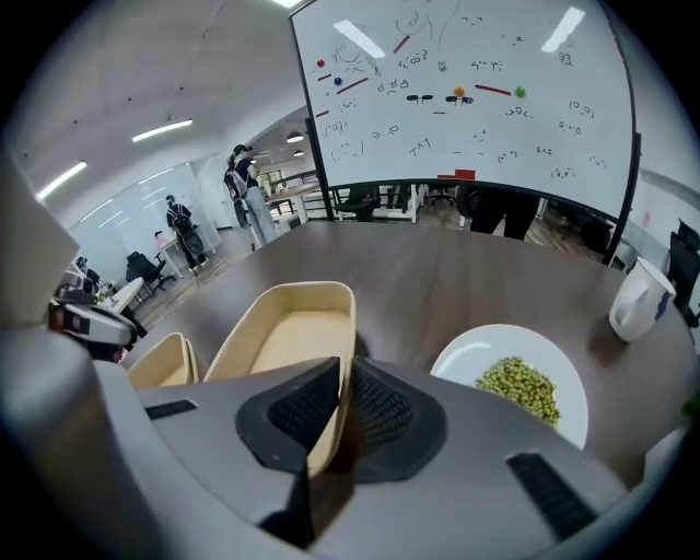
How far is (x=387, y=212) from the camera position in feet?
8.955

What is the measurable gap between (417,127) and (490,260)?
48.6cm

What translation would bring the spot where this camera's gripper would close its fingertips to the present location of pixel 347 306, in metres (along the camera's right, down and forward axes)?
(0.004, -0.019, 0.061)

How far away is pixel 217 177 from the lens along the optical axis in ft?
11.352

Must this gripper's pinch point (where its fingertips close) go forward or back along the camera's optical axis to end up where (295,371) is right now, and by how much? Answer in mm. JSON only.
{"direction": "back", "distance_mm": 27}

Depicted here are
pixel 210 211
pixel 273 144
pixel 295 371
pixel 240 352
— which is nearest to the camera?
pixel 295 371

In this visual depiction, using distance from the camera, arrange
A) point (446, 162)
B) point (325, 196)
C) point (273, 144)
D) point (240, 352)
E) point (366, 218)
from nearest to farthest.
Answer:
1. point (240, 352)
2. point (446, 162)
3. point (325, 196)
4. point (366, 218)
5. point (273, 144)

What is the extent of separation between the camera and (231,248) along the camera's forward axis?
3.187 m

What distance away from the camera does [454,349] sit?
0.400 feet

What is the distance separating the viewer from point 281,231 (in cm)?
289.5

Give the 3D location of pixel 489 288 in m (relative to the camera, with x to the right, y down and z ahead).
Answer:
(0.184, 0.019, 0.180)

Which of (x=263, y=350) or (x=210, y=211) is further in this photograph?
(x=210, y=211)

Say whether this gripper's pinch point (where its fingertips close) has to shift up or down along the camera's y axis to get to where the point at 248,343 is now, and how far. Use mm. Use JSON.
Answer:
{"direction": "down", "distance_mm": 20}

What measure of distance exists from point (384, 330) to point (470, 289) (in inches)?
5.06

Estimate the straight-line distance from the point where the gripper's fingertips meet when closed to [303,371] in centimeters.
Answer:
3.2

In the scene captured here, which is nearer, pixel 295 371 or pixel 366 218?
pixel 295 371

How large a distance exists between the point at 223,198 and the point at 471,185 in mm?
5583

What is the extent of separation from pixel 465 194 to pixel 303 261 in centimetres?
116.5

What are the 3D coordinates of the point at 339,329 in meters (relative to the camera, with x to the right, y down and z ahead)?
(-0.011, 0.057, 0.162)

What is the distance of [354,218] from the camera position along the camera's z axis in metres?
2.493

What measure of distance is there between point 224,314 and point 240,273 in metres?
0.133

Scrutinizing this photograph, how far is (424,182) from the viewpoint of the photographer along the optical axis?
0.501 metres

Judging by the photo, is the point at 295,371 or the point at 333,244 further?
the point at 333,244

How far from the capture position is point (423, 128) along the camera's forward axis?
39.6 centimetres

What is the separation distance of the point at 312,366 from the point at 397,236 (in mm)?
313

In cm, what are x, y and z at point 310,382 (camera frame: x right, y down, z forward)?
(-2.0, 5.4, 7.3)

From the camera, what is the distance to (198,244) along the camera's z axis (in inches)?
112.42
